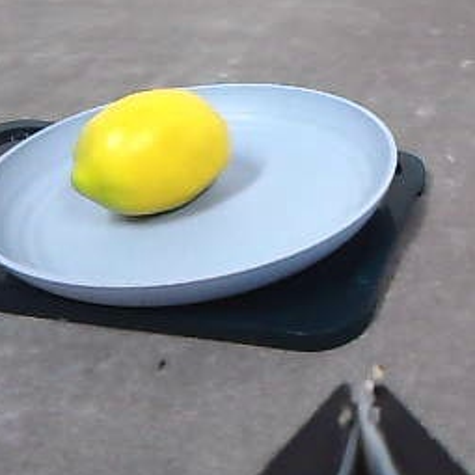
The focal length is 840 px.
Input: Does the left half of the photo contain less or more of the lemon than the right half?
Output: more
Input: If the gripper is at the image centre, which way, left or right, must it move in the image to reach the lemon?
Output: left
